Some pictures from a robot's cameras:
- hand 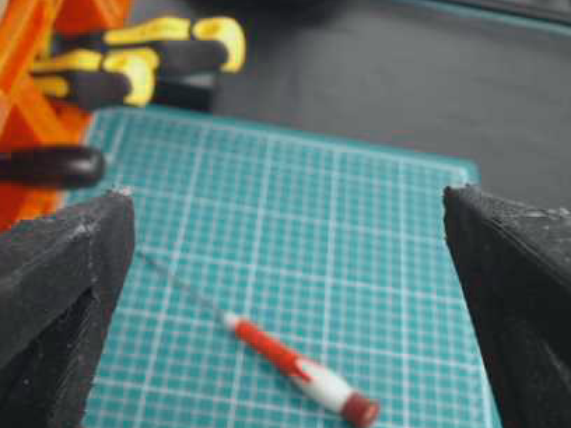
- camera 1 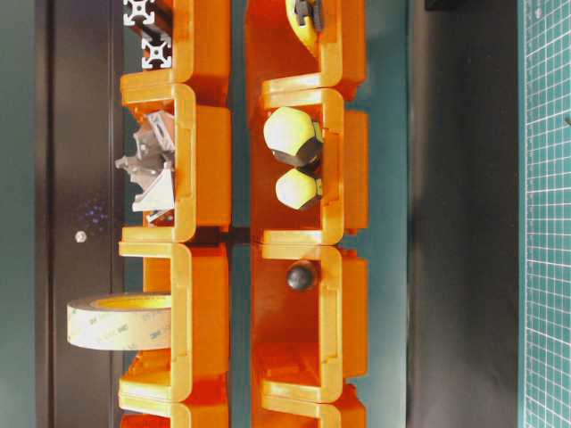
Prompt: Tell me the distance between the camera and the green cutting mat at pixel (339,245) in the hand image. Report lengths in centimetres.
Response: 61

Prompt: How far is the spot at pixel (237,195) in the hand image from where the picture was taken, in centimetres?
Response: 63

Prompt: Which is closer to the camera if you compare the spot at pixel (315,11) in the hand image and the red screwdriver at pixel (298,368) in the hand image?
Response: red screwdriver at pixel (298,368) in the hand image

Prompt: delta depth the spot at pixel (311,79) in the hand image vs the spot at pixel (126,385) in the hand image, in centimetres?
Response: 23

